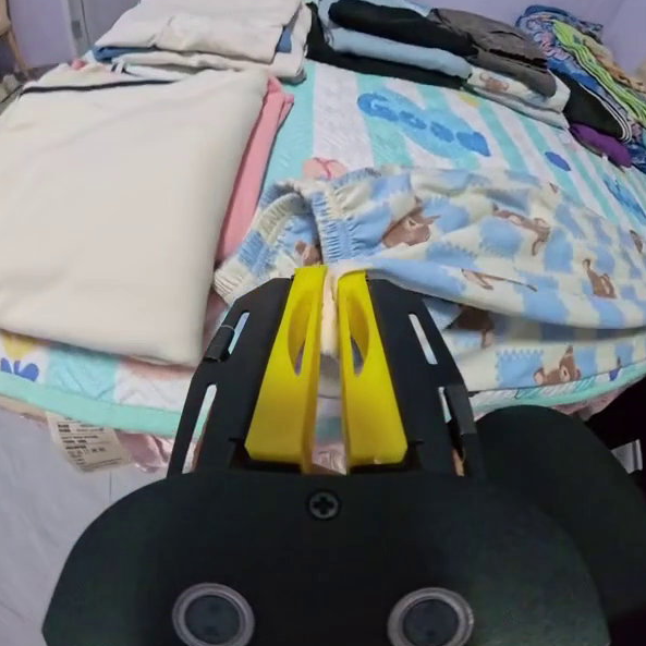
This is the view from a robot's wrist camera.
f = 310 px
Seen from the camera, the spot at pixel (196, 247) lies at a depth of 194 millimeters.
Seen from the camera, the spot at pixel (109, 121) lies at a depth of 228 millimeters.
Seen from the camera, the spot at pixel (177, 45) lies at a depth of 327 millimeters.
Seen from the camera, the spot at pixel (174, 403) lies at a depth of 228 millimeters.
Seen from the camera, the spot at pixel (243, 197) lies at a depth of 261 millimeters.
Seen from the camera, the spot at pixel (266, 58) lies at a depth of 363 millimeters.
